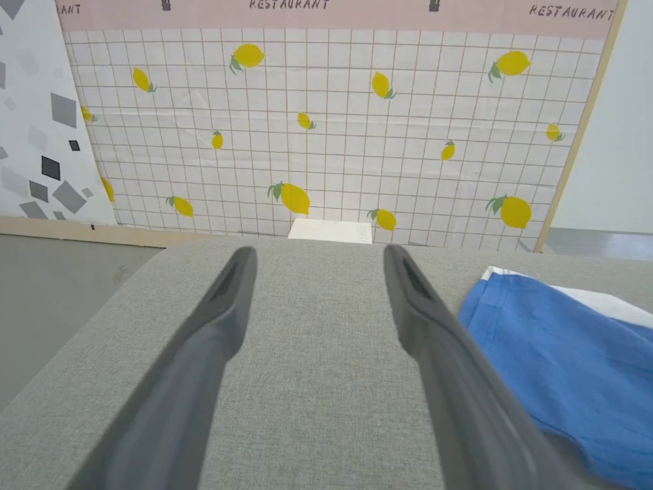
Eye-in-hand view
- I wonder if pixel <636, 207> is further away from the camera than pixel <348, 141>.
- yes
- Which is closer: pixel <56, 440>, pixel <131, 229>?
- pixel <56, 440>
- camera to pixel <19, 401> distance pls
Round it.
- 9 inches
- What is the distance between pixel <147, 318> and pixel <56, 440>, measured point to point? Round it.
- 5 inches
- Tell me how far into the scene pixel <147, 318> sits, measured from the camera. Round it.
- 12 inches
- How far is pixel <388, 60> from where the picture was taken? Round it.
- 30 inches
